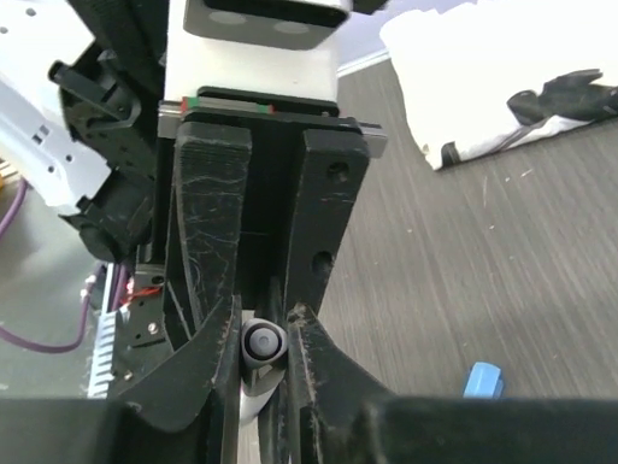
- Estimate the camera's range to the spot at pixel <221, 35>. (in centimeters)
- approximately 15.7 cm
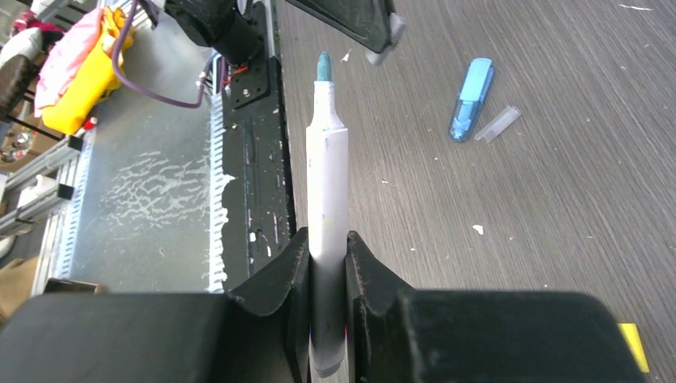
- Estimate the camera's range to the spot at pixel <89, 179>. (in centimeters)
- approximately 67.2 cm
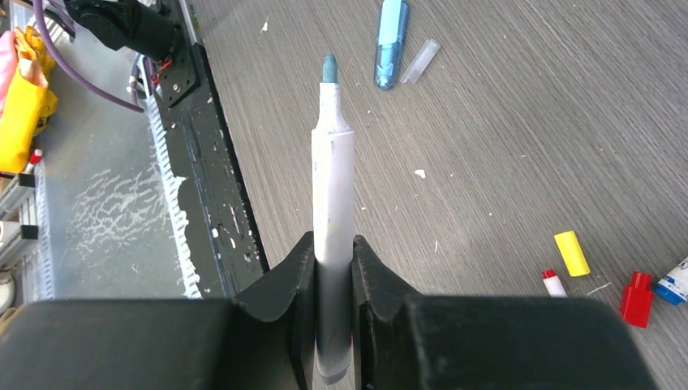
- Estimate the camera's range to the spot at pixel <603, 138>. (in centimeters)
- approximately 24.5 cm
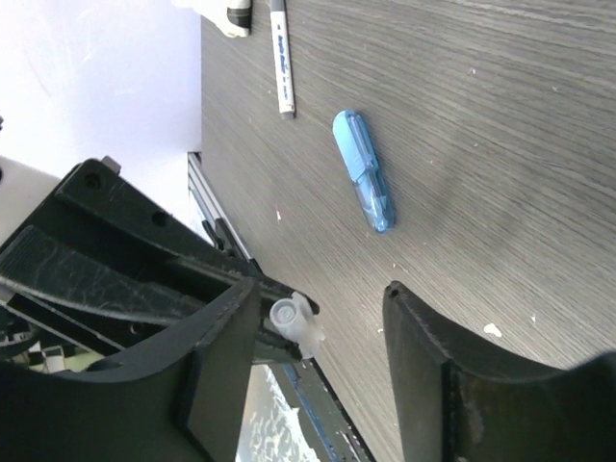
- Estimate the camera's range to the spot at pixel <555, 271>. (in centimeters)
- approximately 17.5 cm
